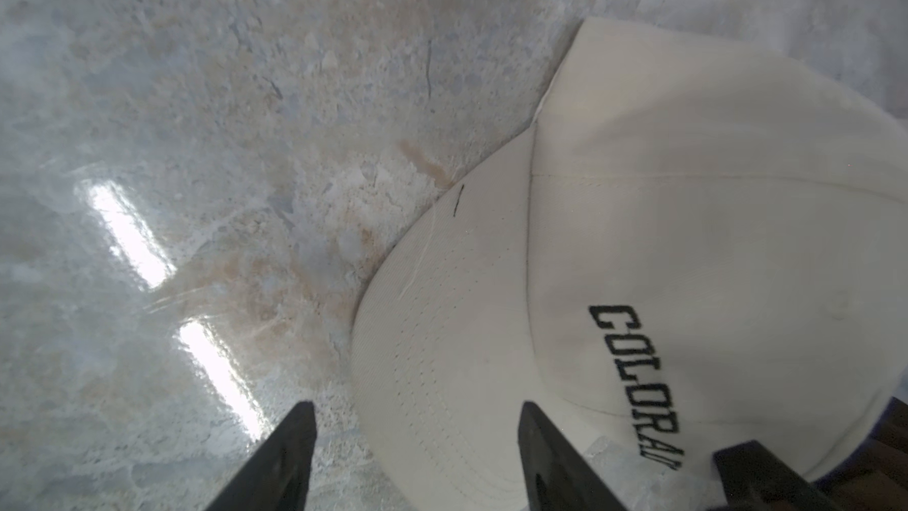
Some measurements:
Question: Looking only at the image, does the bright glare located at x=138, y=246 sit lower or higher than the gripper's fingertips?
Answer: higher

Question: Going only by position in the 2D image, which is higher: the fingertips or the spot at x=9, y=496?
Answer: the fingertips

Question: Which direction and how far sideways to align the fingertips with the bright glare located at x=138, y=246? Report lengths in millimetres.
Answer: 89 to the left

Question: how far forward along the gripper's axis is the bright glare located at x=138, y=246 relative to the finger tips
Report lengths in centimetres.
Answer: 3.1

